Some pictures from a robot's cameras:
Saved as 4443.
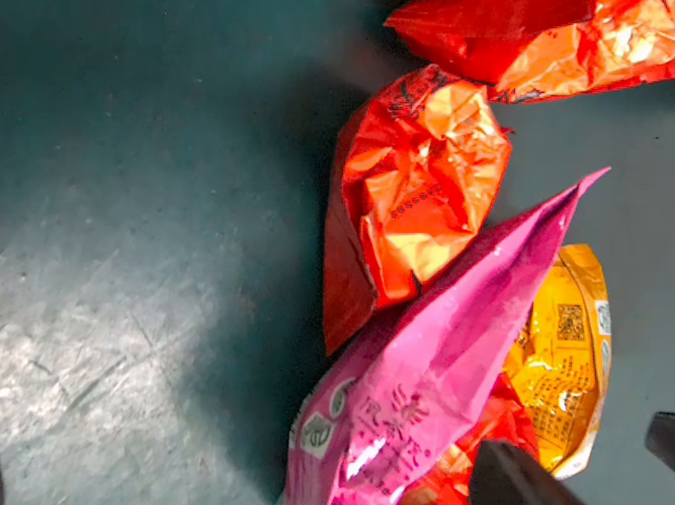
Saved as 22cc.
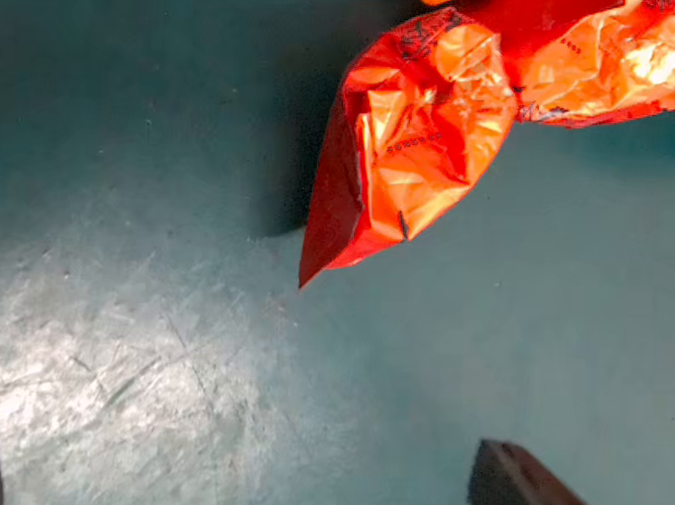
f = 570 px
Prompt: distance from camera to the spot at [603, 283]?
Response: 286 mm

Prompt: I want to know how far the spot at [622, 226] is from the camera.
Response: 285 mm

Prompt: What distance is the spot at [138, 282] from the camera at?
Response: 150 mm

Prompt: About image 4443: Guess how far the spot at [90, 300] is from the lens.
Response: 142 mm

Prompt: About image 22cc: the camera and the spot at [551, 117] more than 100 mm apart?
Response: Yes

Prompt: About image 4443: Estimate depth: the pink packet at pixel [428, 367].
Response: 170 mm

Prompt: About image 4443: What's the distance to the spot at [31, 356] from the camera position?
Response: 136 mm

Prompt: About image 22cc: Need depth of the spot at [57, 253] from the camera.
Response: 134 mm

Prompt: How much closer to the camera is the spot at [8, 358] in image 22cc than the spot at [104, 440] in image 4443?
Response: 22 mm

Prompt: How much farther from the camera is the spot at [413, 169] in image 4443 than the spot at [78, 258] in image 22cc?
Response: 26 mm

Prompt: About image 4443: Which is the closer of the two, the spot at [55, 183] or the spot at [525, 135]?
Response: The spot at [55, 183]

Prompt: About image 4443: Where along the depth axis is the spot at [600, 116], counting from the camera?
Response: 263 mm

